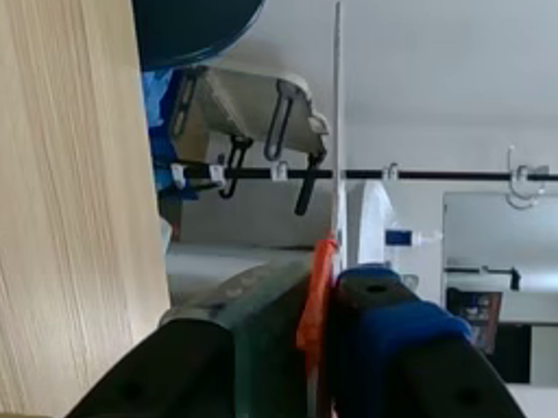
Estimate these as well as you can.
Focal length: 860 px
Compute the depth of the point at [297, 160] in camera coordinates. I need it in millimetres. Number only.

2425

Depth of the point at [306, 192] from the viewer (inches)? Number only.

96.8

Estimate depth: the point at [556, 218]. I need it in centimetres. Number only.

259.9

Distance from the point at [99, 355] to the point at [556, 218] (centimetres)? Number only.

232.4

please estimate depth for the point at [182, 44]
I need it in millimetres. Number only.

562

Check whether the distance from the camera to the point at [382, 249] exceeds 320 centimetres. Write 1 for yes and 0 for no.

0

